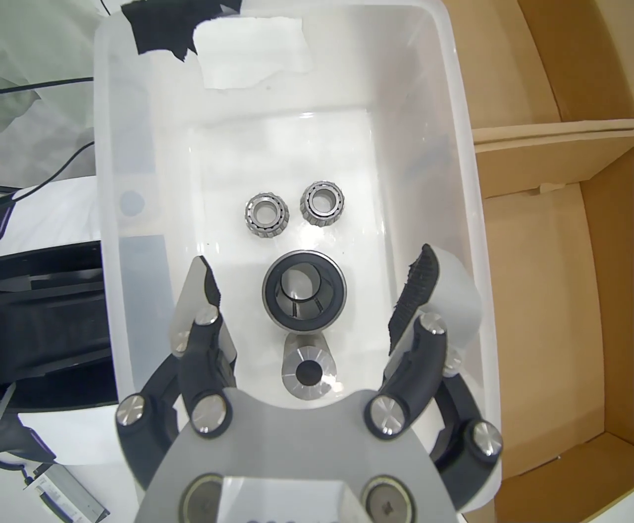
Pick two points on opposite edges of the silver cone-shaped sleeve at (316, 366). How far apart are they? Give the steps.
Actual size ≈ 3.6 cm
Endpoints: (282, 366), (335, 366)
Apparent size = 335 − 282 = 53 px
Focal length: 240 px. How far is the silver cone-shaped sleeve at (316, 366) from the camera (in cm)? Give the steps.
Depth = focal length × actual size / apparent size = 240 × 3.6 / 53 = 16.3 cm
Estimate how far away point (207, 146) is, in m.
0.210
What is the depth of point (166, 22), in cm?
12.1
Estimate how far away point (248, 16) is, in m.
0.124
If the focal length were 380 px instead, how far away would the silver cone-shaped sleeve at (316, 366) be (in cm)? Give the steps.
Depth = focal length × actual size / apparent size = 380 × 3.6 / 53 = 25.8 cm
